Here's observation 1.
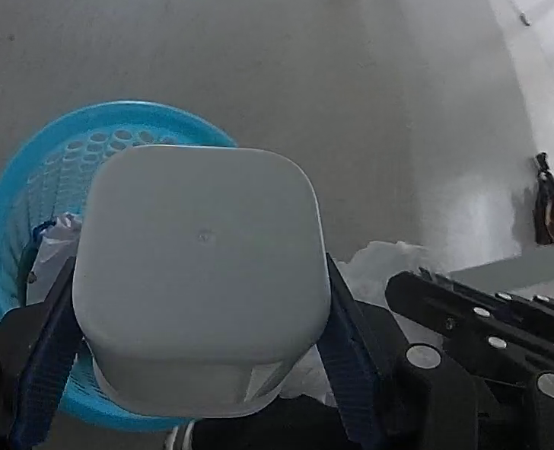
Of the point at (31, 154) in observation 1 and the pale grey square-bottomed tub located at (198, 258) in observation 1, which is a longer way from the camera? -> The point at (31, 154) in observation 1
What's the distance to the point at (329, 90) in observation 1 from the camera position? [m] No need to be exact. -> Roughly 0.86 meters
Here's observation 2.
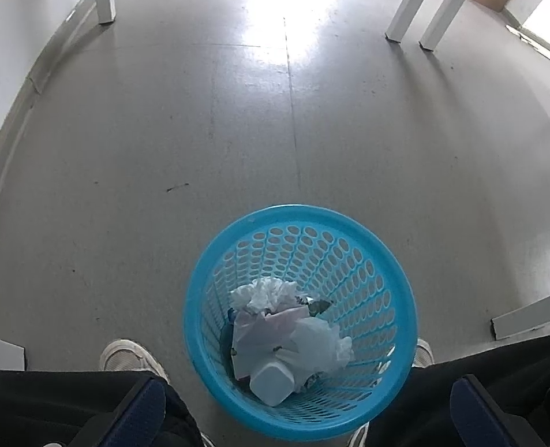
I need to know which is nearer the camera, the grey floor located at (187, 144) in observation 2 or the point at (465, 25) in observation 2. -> The grey floor located at (187, 144) in observation 2
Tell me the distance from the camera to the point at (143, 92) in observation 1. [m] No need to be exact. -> Roughly 0.65 meters
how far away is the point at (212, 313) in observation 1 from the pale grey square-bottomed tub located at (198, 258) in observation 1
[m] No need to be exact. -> Roughly 0.01 meters
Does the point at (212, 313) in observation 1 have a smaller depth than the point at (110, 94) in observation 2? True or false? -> True
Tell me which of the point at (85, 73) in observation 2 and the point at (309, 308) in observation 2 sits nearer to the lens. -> The point at (309, 308) in observation 2
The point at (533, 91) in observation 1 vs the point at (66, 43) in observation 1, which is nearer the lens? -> The point at (66, 43) in observation 1
